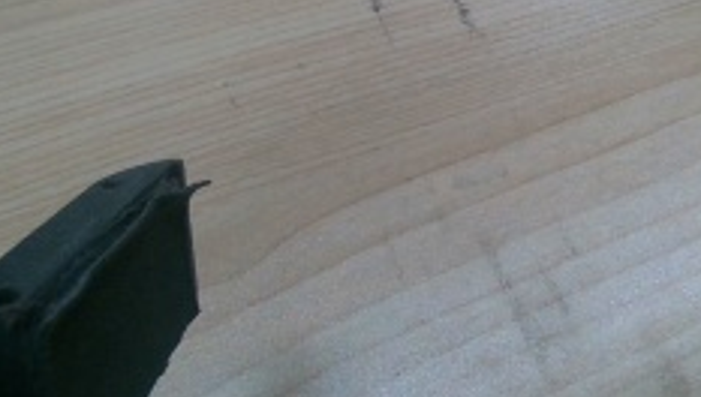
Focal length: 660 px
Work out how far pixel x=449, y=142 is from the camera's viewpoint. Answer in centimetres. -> approx. 14.9 centimetres
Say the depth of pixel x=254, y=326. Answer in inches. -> approx. 5.3 inches
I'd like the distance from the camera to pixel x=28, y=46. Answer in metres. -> approx. 0.178 metres
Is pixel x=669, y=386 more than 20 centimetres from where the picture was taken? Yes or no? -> no
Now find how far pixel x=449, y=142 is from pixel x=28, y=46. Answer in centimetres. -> approx. 11.5 centimetres
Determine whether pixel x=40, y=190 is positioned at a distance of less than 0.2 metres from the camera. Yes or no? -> yes
